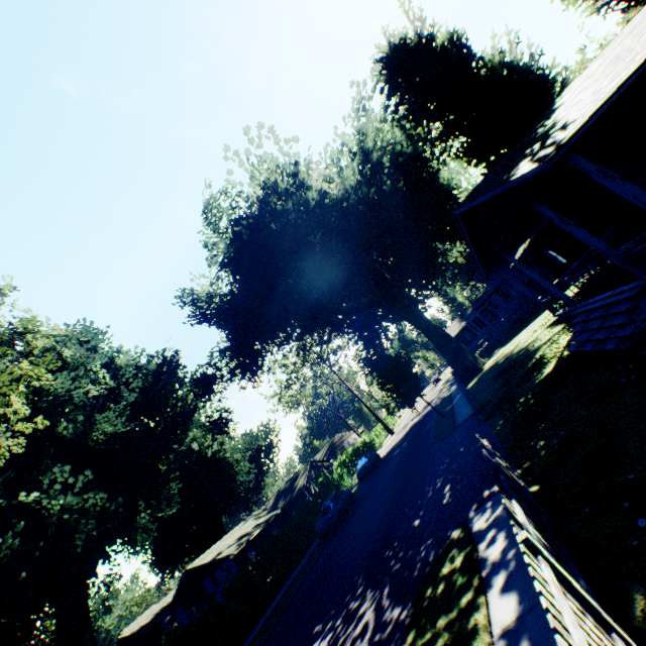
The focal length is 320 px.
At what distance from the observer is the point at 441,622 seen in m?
5.48

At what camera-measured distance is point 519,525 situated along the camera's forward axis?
3898 mm

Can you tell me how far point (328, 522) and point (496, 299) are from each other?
129ft

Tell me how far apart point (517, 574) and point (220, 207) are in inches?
1323

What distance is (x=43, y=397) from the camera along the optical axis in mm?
20703

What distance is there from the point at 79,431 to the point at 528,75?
3496 centimetres

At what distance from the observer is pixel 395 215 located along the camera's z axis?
26094 millimetres

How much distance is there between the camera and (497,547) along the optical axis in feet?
19.5

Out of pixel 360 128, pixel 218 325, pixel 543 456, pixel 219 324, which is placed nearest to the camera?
pixel 543 456

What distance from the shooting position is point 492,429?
12.4m

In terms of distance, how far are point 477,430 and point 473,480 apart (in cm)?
478

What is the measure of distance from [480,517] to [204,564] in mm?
37529

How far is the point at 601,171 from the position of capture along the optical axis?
6664 mm

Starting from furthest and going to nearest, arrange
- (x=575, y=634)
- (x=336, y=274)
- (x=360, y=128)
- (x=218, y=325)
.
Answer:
(x=218, y=325), (x=336, y=274), (x=360, y=128), (x=575, y=634)

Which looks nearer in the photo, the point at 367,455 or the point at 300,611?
the point at 300,611

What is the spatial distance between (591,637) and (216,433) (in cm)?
3324

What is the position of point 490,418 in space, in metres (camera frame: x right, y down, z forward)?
(7.22, 4.12, 13.96)

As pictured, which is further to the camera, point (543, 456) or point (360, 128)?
point (360, 128)

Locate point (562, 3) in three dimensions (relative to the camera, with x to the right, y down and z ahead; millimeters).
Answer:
(15424, -20554, 20781)

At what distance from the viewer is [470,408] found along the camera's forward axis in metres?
18.4

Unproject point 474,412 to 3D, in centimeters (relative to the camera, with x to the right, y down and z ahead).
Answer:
(789, 464, 1677)

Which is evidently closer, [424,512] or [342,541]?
[424,512]

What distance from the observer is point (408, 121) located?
71.3ft
